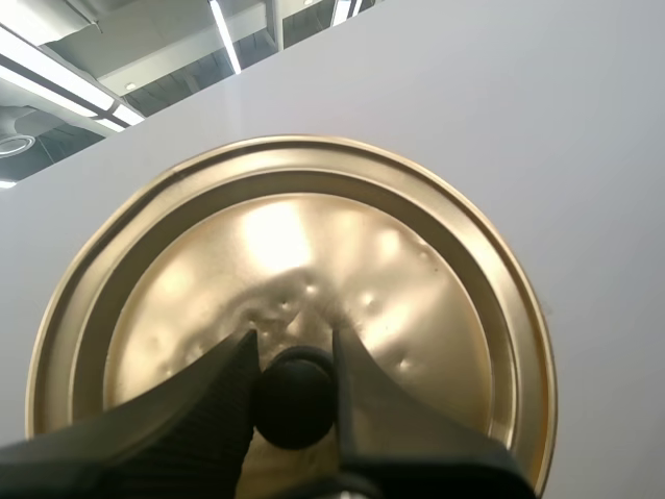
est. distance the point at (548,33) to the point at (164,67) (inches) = 15.2
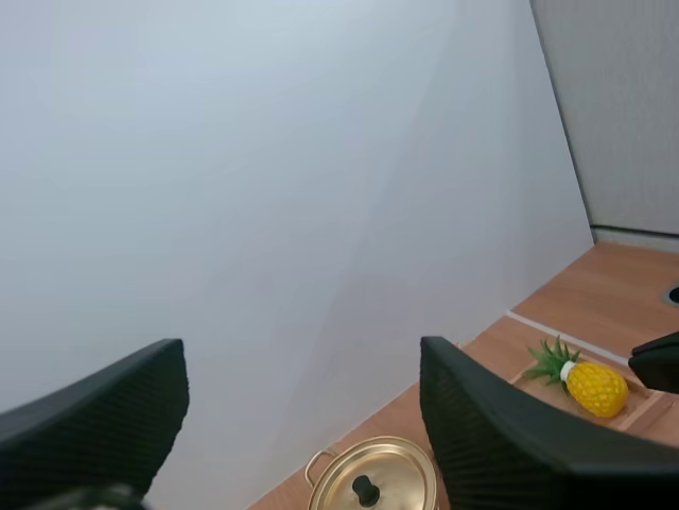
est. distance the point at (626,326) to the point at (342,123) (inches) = 21.3
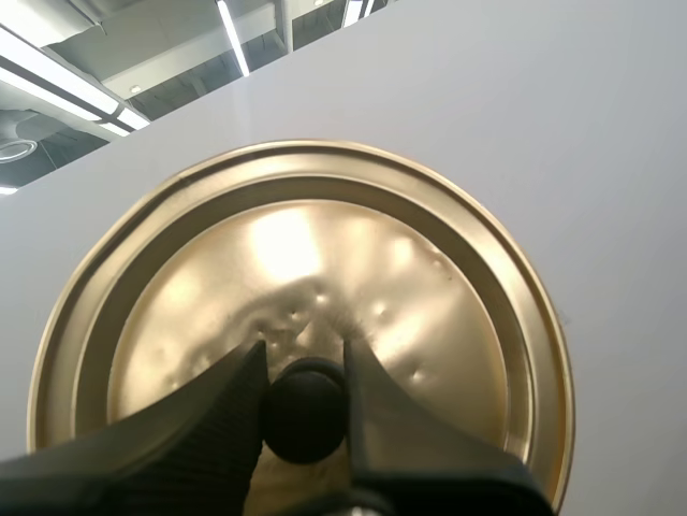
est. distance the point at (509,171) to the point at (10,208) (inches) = 12.3
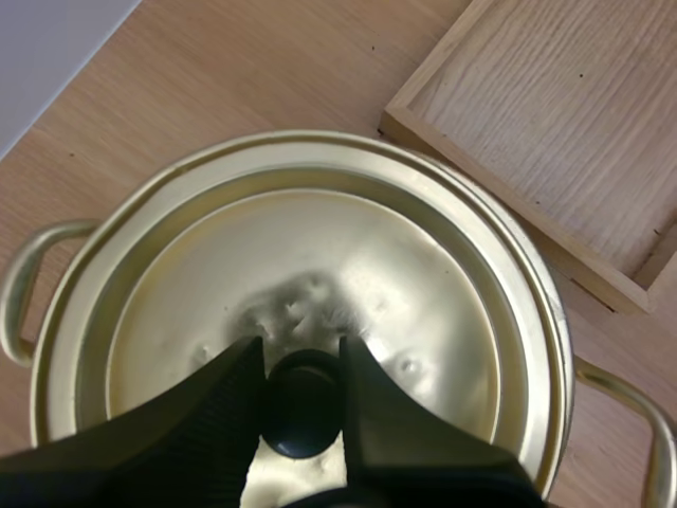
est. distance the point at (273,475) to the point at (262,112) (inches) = 6.9
